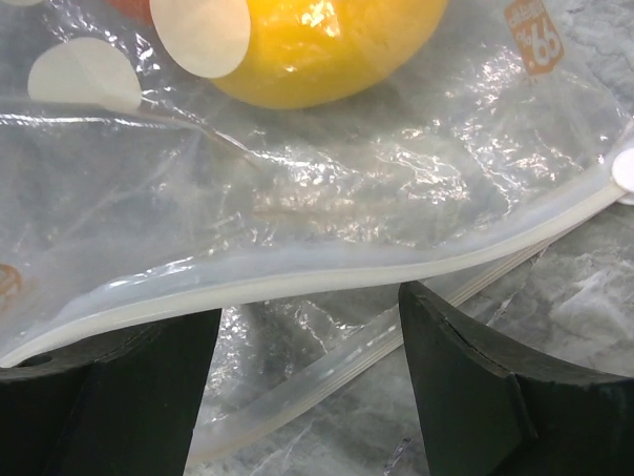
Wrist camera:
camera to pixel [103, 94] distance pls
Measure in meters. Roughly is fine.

0.19 m

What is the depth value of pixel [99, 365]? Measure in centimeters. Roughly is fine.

7 cm

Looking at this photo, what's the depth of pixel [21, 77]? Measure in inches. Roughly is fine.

8 in

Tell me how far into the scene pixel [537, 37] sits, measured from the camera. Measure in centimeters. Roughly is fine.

14 cm

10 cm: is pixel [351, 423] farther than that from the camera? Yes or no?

yes

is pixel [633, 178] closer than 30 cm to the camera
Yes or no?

yes

